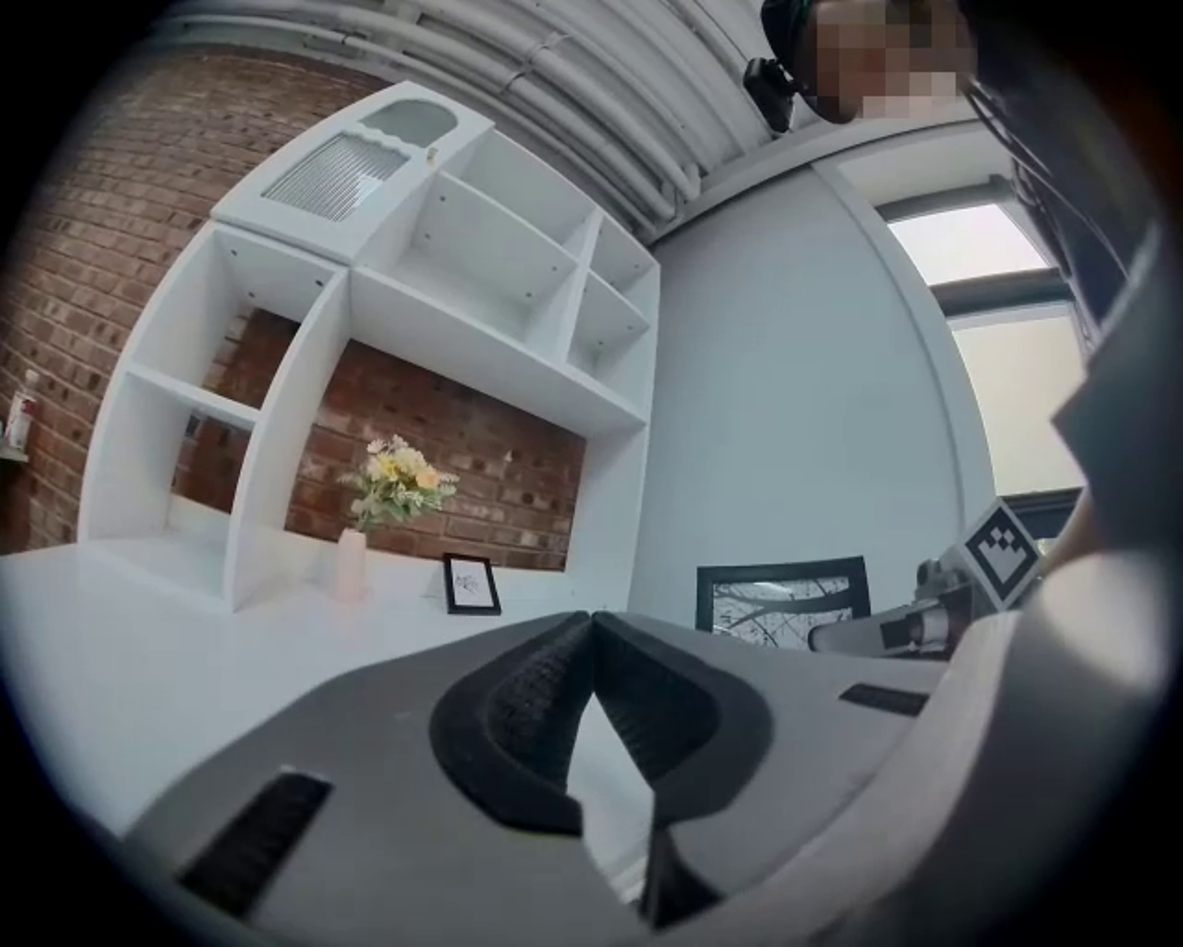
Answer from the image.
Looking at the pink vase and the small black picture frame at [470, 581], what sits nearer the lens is the pink vase.
